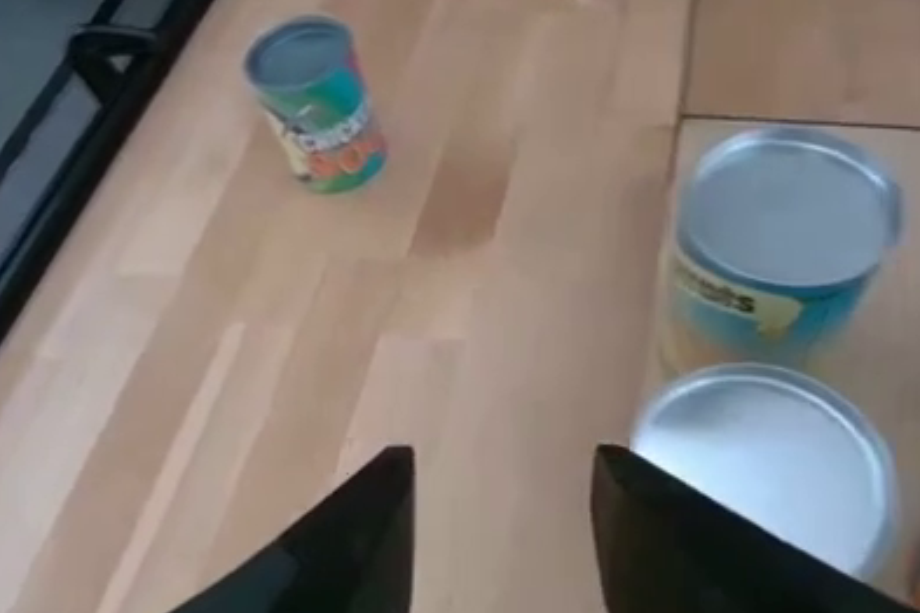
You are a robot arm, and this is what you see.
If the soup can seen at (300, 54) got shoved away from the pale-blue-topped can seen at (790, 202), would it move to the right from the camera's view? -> no
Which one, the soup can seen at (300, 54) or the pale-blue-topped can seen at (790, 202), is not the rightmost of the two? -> the soup can
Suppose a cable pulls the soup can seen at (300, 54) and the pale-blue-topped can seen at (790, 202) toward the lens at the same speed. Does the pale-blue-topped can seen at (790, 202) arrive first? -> yes
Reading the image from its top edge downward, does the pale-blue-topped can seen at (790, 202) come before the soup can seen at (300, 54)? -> no
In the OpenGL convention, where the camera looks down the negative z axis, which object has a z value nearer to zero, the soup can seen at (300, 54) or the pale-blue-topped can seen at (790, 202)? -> the pale-blue-topped can
